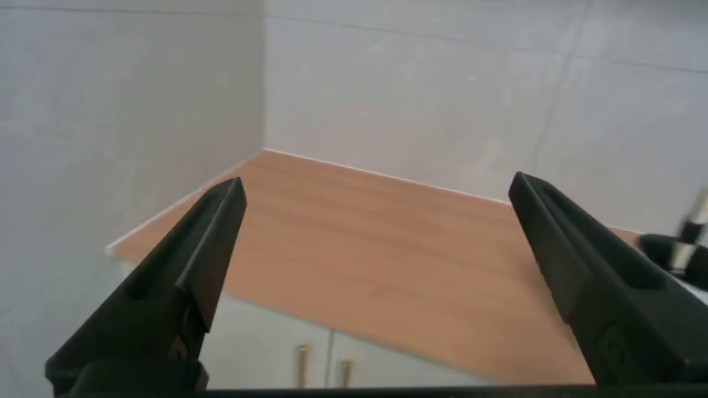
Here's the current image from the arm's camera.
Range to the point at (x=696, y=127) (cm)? 83.9 centimetres
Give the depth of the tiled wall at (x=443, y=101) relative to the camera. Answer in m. 0.967 metres
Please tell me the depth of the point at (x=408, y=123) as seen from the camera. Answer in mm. 1018 millimetres
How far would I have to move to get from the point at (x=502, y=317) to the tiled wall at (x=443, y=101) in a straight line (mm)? 584 millimetres
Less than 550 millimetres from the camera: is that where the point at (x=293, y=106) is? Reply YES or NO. NO
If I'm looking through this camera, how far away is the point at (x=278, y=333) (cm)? 63.6 centimetres
